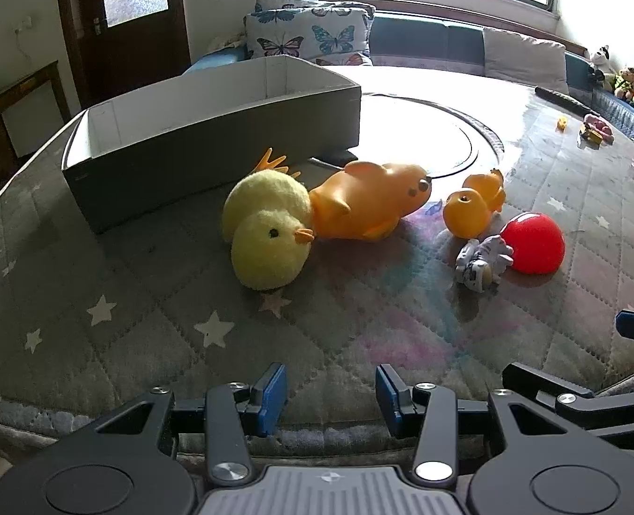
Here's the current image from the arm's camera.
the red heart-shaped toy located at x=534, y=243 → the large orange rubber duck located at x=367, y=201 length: 12.8 cm
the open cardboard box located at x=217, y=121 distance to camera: 26.8 cm
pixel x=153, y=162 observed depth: 26.2 cm
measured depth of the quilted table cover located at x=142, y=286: 22.8 cm
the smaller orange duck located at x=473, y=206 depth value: 23.6 cm
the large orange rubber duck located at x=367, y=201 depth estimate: 23.5 cm
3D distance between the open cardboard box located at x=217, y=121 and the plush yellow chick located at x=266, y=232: 12.9 cm
